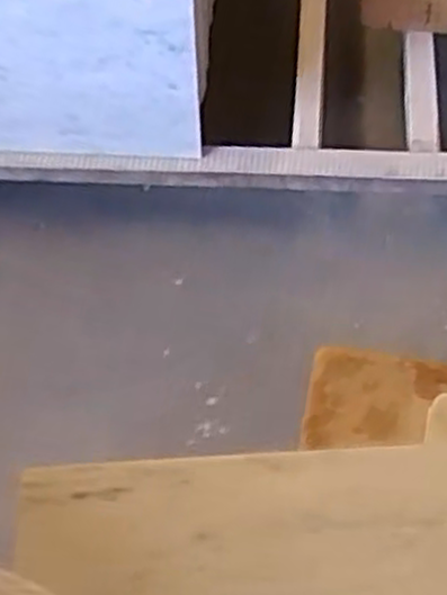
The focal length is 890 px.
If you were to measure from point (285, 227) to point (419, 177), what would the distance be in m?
0.267

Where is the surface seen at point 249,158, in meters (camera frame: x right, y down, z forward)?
(0.044, -0.239, 1.539)

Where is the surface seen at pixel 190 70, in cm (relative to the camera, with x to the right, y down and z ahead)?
(-5.2, -36.1, 143.5)

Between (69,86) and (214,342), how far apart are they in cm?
48.8

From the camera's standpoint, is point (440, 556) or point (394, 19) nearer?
point (440, 556)

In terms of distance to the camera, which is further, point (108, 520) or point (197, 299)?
point (197, 299)

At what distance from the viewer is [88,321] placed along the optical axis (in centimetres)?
162.7

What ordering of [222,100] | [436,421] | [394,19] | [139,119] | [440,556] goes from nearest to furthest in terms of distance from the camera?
[440,556] → [436,421] → [139,119] → [394,19] → [222,100]

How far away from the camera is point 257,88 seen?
1823 mm

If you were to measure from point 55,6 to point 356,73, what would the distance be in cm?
64.8

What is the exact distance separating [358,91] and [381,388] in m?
1.316

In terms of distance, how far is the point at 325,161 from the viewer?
1522mm

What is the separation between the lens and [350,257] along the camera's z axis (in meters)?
1.639

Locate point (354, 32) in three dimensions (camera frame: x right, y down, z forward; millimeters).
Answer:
(246, -500, 1701)

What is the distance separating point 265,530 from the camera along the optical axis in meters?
0.479

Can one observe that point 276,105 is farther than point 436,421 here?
Yes

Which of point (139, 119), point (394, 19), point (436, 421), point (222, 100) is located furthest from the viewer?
point (222, 100)

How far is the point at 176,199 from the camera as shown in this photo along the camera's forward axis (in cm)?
162.6

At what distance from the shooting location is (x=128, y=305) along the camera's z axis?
161.9 centimetres

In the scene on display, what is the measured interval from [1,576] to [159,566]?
0.083 meters

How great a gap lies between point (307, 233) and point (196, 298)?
0.795 ft

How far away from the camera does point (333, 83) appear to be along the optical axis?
1.806 m

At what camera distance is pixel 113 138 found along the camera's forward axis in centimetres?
150.3
